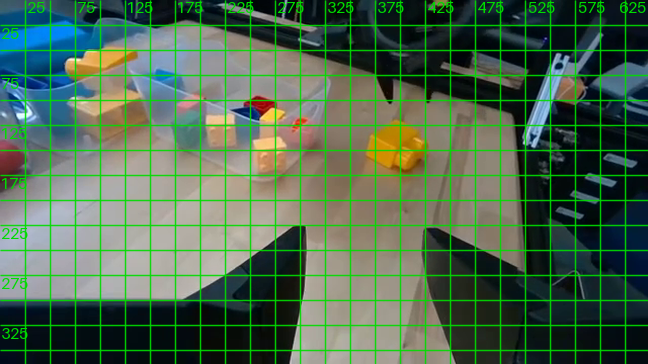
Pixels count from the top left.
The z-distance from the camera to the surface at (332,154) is 0.416 metres.
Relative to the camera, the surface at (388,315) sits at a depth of 0.262 metres.
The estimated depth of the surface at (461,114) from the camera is 0.552 metres.
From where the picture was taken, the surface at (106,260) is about 0.264 metres away.
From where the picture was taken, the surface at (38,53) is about 0.395 metres away.
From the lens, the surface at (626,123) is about 0.535 metres away.
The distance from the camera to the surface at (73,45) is 0.427 metres.
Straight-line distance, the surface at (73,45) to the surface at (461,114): 0.579 metres.
